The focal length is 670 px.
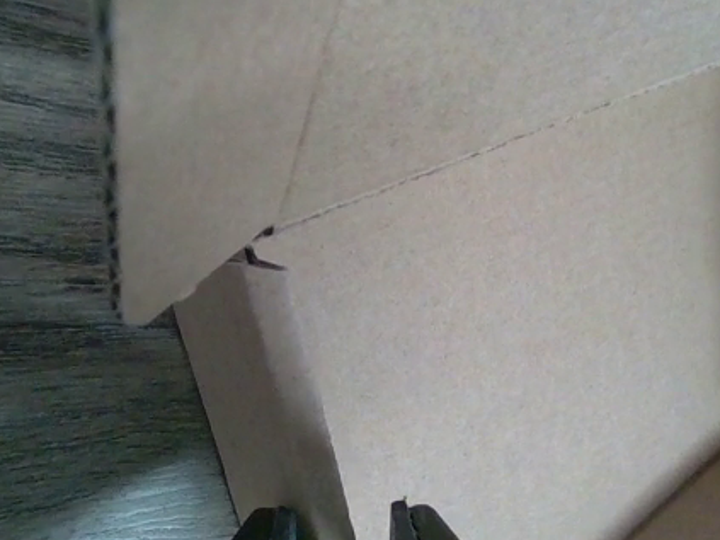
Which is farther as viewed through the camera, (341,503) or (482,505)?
(482,505)

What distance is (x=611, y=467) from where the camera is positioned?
0.596 feet

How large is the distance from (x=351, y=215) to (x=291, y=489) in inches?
1.98

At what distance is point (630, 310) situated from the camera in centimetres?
17.7

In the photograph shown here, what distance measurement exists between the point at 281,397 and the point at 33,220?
43 mm

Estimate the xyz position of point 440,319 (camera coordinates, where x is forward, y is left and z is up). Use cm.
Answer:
(13.5, -1.6, -1.0)

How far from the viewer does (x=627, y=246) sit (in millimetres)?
171

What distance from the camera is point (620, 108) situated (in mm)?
163

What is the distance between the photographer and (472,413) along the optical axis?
145 millimetres

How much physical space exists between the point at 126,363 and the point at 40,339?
0.043 feet

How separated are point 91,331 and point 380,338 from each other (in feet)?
0.172

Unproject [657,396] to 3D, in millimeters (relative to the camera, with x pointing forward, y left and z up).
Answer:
(192, -85, -36)

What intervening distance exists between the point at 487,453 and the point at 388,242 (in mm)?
58

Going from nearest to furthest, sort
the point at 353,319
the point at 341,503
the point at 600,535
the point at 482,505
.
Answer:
the point at 341,503 < the point at 353,319 < the point at 482,505 < the point at 600,535

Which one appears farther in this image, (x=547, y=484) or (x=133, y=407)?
(x=547, y=484)

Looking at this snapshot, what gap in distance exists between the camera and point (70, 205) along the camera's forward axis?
0.306 ft

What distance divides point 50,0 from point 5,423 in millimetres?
58

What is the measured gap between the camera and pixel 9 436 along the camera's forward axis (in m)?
0.091

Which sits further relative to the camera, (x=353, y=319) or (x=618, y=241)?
(x=618, y=241)

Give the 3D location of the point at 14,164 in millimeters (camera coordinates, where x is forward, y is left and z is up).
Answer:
(88, 46, 14)

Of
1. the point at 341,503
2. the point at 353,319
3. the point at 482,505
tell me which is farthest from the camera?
the point at 482,505

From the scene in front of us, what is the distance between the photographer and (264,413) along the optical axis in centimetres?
8.6

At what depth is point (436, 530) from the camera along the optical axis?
80 mm
